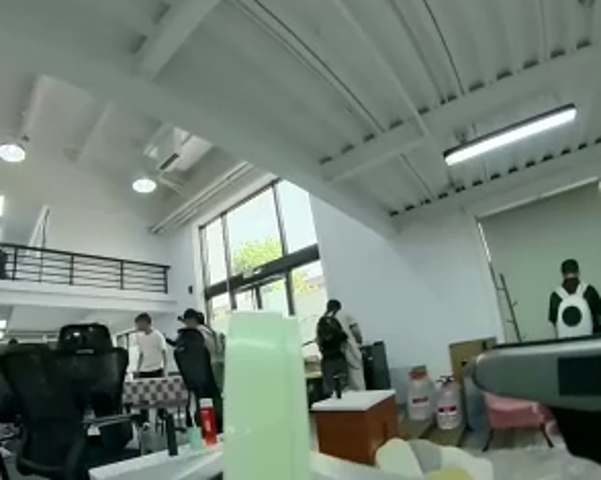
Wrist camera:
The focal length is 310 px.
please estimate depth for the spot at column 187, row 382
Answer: About 2.09 metres from the camera.
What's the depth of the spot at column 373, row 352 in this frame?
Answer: It's about 3.55 metres away.
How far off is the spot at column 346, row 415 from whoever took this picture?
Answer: Around 1.78 metres.
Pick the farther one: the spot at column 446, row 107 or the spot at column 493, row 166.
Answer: The spot at column 493, row 166 is farther.
